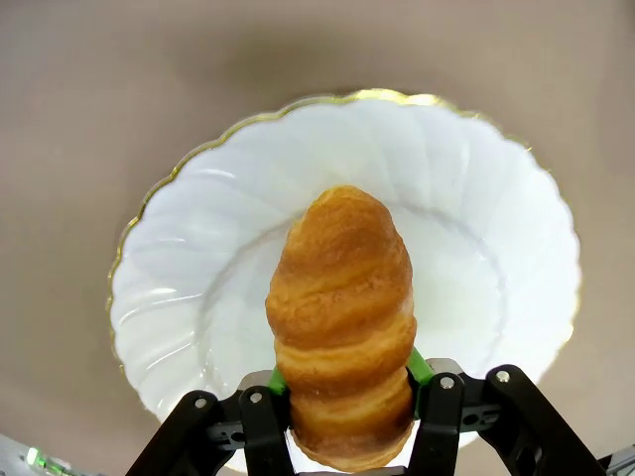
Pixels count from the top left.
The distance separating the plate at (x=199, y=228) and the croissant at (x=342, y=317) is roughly six centimetres.
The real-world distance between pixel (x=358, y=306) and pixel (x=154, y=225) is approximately seven centimetres.
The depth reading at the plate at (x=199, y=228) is twelve centimetres.
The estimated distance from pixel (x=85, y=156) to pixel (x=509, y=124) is sixteen centimetres.
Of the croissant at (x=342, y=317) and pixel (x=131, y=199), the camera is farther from pixel (x=131, y=199).
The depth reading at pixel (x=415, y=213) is twelve centimetres.
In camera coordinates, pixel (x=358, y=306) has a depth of ten centimetres.
